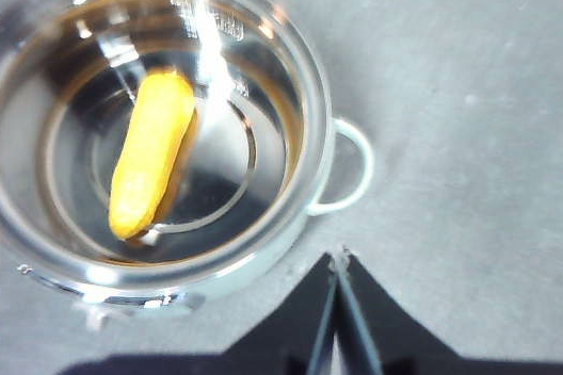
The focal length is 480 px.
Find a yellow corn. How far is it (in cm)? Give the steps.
Position in the image: (151, 152)
Endpoints: (125, 240), (176, 70)
Apparent size = √((176 - 125)² + (240 - 70)²) = 177 px
True size ≈ 13.4 cm
Depth = focal length · true size / apparent size = 480 · 13.4 / 177 = 36.3 cm
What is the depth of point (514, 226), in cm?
48.4
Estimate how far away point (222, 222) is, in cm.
42.3
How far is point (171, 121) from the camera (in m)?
0.36
